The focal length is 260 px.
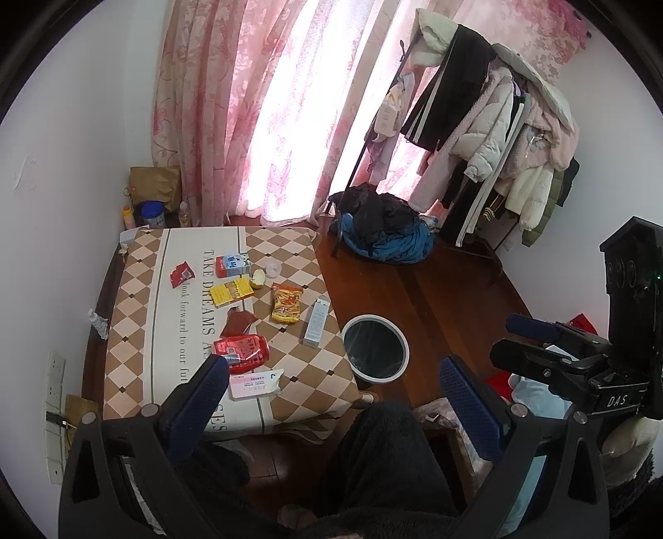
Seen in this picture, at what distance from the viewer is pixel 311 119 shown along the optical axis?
1.039m

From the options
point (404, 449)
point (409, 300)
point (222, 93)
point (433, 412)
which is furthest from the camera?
point (409, 300)

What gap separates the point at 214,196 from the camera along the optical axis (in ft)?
3.692

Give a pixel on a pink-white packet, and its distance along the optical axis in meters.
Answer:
(255, 384), 0.448 meters

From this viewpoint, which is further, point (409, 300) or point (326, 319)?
point (409, 300)

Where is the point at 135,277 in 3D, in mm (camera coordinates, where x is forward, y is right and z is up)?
(535, -528, 5)

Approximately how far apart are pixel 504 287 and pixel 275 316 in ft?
6.537

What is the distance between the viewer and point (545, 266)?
144.7 centimetres

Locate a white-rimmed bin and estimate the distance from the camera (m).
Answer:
(375,347), 0.976 m

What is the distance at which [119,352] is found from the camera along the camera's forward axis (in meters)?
0.406

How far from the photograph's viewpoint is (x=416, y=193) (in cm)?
127.1

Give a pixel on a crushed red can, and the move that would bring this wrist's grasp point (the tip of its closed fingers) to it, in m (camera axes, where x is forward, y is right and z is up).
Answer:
[241,351], offset (0.333, -0.178, -0.106)

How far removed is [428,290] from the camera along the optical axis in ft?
4.965

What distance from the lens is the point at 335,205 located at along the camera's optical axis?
1527mm

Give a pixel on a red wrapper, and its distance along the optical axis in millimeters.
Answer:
(183, 273), 560 millimeters

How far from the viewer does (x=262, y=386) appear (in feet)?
1.476

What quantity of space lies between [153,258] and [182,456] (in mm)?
704

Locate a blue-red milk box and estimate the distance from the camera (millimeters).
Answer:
(233, 265), 622 millimeters

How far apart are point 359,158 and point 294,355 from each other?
1.067 m

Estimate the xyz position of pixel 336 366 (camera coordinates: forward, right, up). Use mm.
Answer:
(561, 8, -198)

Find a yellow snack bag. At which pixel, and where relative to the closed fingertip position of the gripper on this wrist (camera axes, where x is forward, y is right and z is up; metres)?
[284, 304], offset (0.484, -0.117, -0.025)

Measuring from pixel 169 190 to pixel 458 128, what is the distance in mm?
1487
